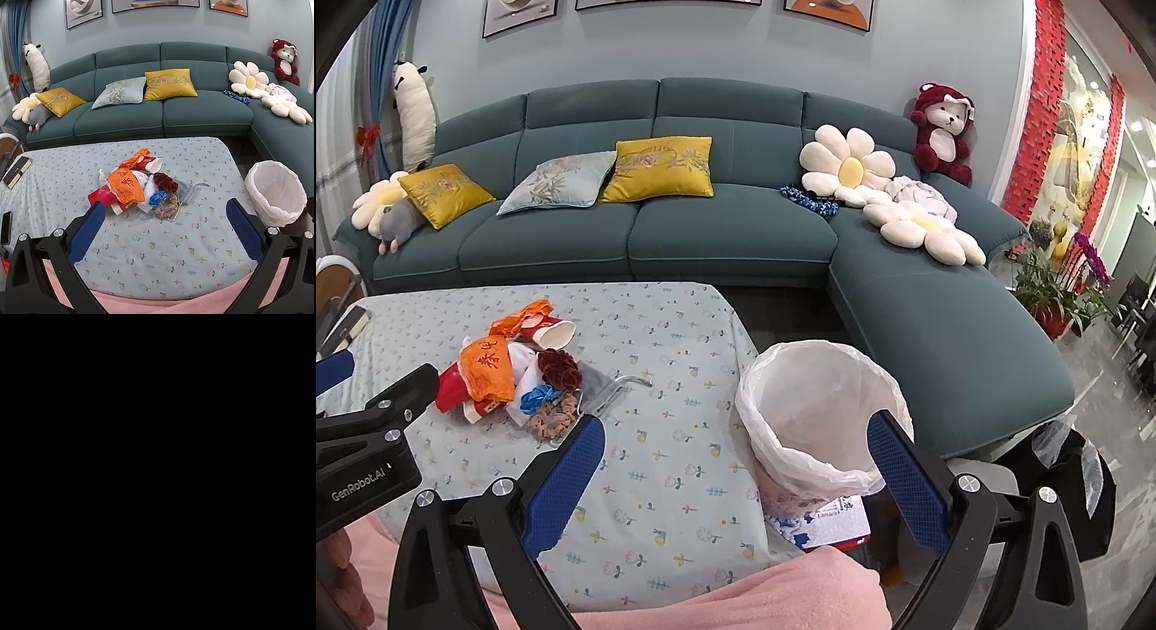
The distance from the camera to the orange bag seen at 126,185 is 391 mm.
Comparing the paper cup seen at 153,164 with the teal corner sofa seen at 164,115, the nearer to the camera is the paper cup.
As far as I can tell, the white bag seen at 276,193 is 476 mm from the camera.
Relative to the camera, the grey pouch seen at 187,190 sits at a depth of 435 mm.
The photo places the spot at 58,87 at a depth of 1363 mm.
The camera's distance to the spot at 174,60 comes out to 1280 mm.
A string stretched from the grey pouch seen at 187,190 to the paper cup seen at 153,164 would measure 140 mm.
